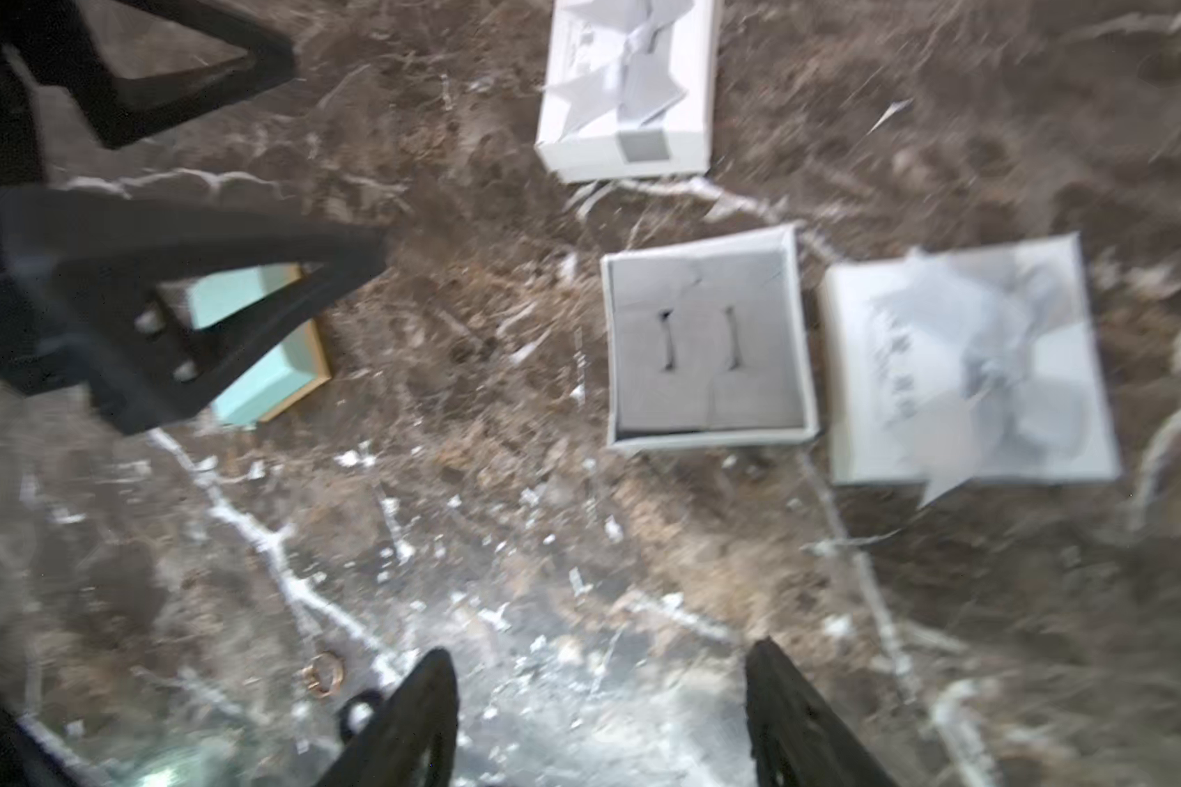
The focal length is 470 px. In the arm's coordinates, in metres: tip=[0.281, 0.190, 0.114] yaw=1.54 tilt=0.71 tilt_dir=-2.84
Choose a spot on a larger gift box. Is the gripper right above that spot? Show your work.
Larger gift box: at (627, 99)
Where the gripper would land: (671, 588)
Gap right in the picture: about -0.007 m
Gap up in the picture: about 0.179 m
Picture right, in the arm's axes = (cos(yaw), sin(yaw)) = (cos(1.54), sin(1.54)) = (0.031, 1.000)
Picture up, in the arm's axes = (-sin(yaw), cos(yaw)) = (-1.000, 0.031)
Move = gap right * picture right + gap up * picture up = -0.007 * (0.031, 1.000) + 0.179 * (-1.000, 0.031) = (-0.179, -0.001) m
New position = tip + move = (0.281, 0.190) + (-0.179, -0.001) = (0.102, 0.189) m
Distance to move = sqrt((-0.179)^2 + (-0.001)^2) = 0.179 m
Lined up (within 0.02 m)? 0.179 >= 0.02, so no
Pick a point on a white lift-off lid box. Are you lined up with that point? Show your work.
White lift-off lid box: at (706, 329)
Where the gripper would land: (671, 588)
Gap right in the picture: about 0.020 m
Gap up in the picture: about 0.091 m
Picture right, in the arm's axes = (cos(yaw), sin(yaw)) = (cos(1.54), sin(1.54)) = (0.031, 1.000)
Picture up, in the arm's axes = (-sin(yaw), cos(yaw)) = (-1.000, 0.031)
Move = gap right * picture right + gap up * picture up = 0.020 * (0.031, 1.000) + 0.091 * (-1.000, 0.031) = (-0.090, 0.023) m
New position = tip + move = (0.281, 0.190) + (-0.090, 0.023) = (0.191, 0.213) m
Distance to move = sqrt((-0.090)^2 + 0.023^2) = 0.093 m
Lined up (within 0.02 m)? 0.093 >= 0.02, so no
